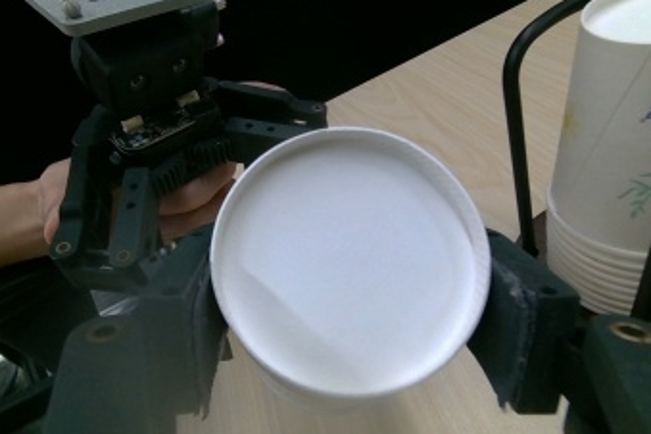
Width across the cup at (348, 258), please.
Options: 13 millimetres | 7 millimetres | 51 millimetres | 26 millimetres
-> 51 millimetres
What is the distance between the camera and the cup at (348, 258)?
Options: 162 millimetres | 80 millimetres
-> 80 millimetres
